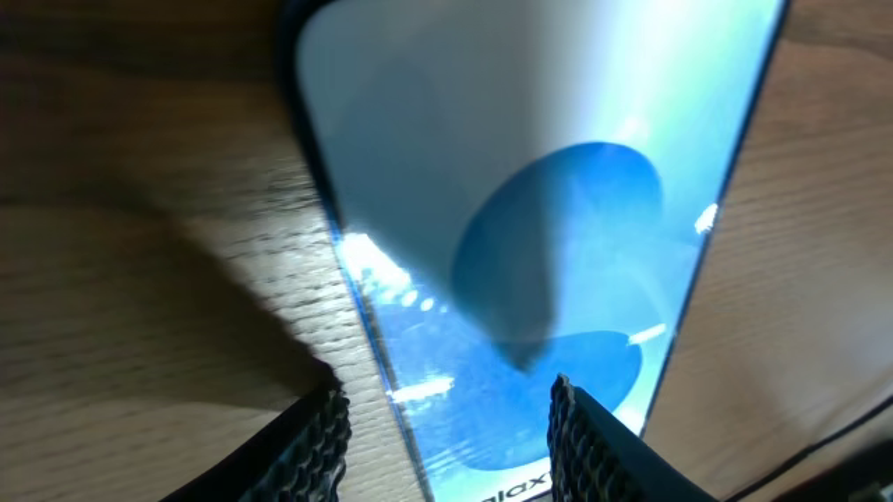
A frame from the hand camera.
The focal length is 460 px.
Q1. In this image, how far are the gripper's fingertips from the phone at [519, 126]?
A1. about 6.1 centimeters

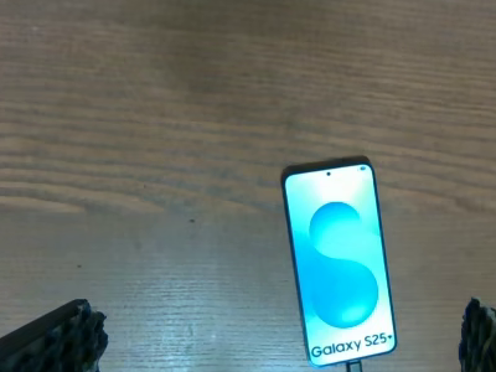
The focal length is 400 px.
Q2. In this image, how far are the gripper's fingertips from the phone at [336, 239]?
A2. about 22.8 centimeters

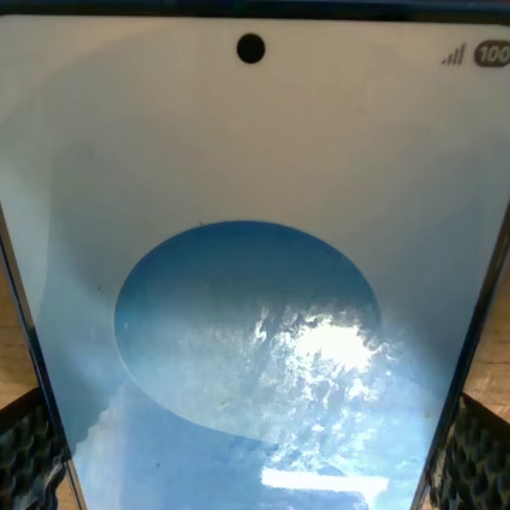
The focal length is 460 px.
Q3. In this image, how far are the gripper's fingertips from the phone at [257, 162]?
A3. about 5.7 centimeters

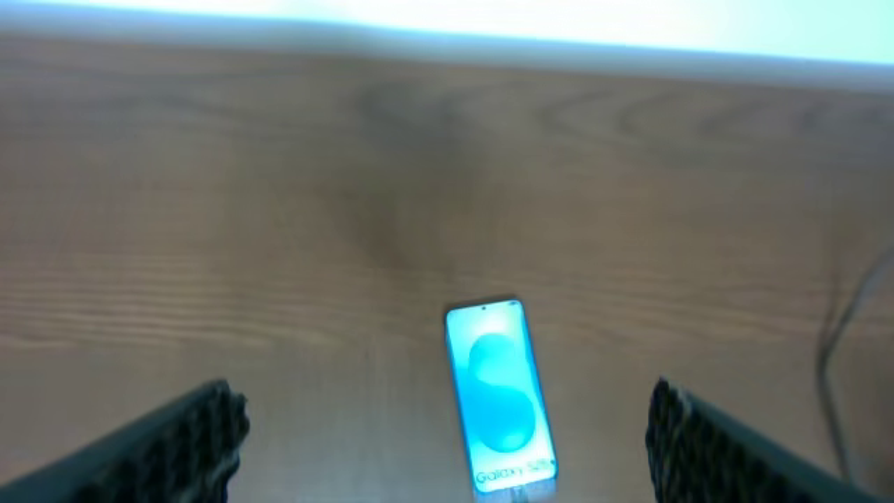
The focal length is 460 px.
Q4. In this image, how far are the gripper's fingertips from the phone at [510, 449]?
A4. about 32.0 centimeters

